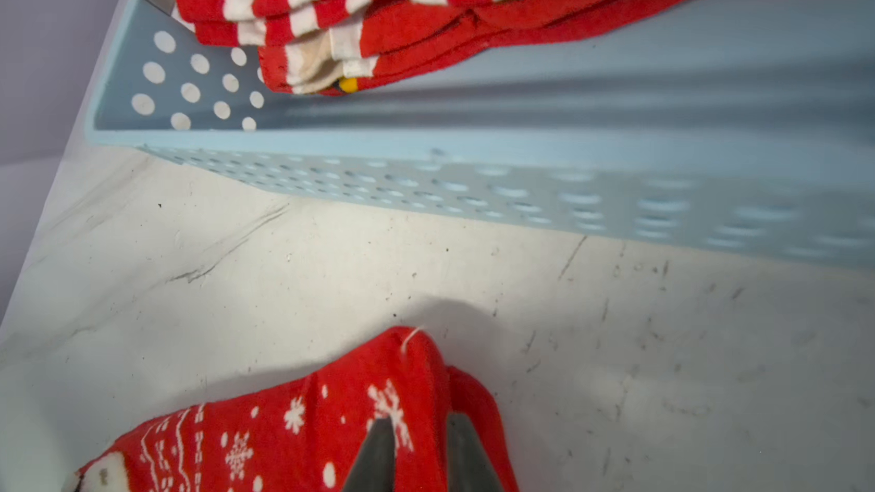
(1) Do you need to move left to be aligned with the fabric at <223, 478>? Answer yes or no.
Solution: yes
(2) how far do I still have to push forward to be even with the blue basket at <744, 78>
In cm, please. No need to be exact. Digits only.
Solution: 5
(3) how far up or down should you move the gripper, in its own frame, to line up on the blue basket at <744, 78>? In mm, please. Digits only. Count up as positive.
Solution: 80
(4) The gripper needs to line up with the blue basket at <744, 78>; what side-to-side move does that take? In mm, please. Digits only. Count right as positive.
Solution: 99
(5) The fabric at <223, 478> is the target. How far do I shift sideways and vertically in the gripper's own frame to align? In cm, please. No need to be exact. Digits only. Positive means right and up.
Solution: (-9, -8)
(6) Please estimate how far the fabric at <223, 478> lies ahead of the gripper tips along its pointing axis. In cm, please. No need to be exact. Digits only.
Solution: 3
